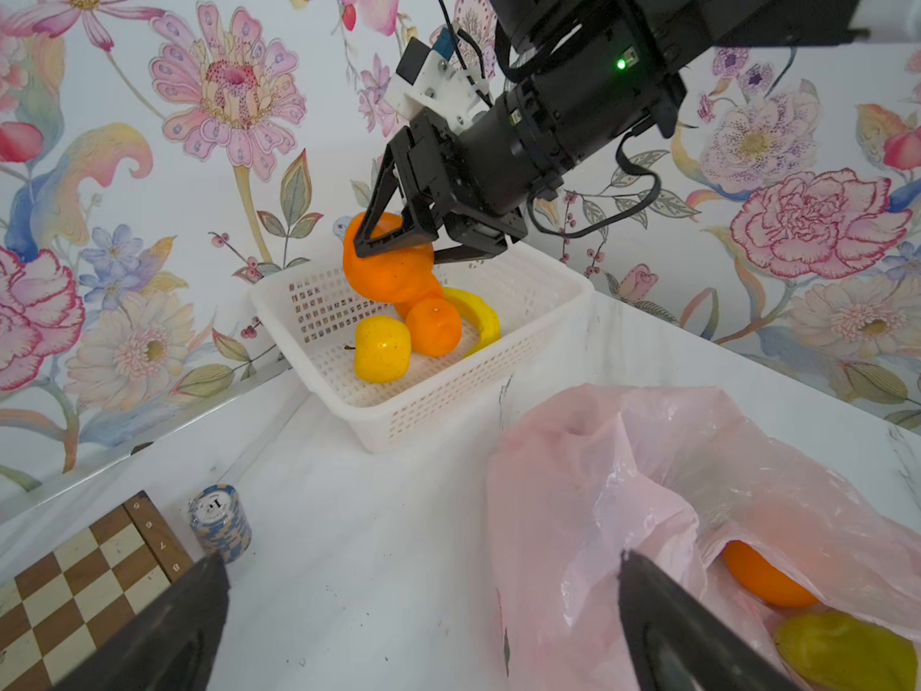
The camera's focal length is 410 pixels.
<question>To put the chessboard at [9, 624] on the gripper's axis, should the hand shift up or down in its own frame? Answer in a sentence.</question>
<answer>In gripper coordinates, pointing straight at the chessboard at [9, 624] requires the gripper to move down.</answer>
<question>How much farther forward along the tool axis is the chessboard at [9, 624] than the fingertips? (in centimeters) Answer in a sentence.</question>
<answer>The forward distance from the fingertips along the gripper's axis to the chessboard at [9, 624] is 11.0 centimeters.</answer>
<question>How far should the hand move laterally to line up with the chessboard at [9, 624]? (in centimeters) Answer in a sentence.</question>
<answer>The sideways correction needed to align the end effector with the chessboard at [9, 624] is 29.2 centimeters left.</answer>
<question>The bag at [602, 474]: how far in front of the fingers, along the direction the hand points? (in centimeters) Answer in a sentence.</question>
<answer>The forward distance from the fingertips along the gripper's axis to the bag at [602, 474] is 11.8 centimeters.</answer>
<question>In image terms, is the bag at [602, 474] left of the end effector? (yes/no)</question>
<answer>No</answer>
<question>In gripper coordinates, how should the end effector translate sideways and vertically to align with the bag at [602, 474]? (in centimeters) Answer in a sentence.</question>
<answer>In the tool frame, pointing the fingers straight at the bag at [602, 474] calls for a shift of 10.4 centimeters right and 7.9 centimeters down.</answer>
